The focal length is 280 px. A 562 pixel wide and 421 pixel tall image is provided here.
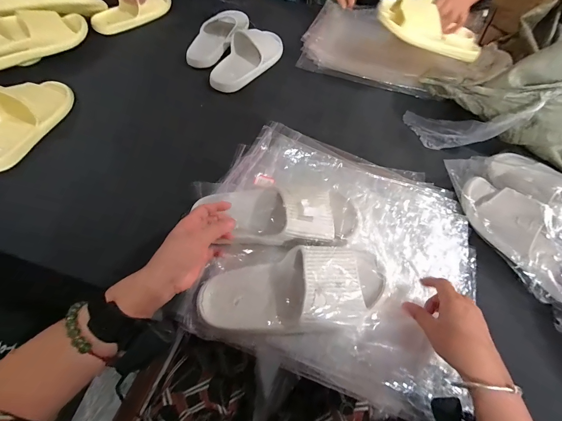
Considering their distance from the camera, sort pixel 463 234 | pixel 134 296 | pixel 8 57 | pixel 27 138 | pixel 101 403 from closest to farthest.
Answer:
pixel 134 296 → pixel 463 234 → pixel 27 138 → pixel 8 57 → pixel 101 403

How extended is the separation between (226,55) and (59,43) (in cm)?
40.3

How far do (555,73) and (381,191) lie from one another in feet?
1.252

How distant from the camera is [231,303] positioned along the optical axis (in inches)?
16.14

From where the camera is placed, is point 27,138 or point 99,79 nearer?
point 27,138

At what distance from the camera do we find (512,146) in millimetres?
608

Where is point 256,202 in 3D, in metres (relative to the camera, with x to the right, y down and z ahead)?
(-0.043, -0.013, 0.490)

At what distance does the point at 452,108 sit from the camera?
687mm

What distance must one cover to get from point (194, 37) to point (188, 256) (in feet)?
2.128

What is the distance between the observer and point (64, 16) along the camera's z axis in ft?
2.273

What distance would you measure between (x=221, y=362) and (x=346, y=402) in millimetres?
252

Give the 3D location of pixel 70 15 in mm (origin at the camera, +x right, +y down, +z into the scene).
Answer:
(-526, -490, 701)

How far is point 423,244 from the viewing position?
472mm

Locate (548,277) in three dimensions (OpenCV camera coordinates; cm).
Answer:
(41.6, 10.5, 43.4)

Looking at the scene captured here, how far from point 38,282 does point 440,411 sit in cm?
91.4

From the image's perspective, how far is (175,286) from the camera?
1.124ft

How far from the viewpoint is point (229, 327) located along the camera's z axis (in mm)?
395

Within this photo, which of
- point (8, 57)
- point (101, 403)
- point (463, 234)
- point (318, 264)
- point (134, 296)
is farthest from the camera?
point (101, 403)

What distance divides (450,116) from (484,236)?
358 millimetres

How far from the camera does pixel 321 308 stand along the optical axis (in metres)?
0.380

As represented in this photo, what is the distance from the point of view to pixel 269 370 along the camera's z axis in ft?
3.570

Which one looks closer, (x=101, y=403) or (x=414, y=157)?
(x=414, y=157)
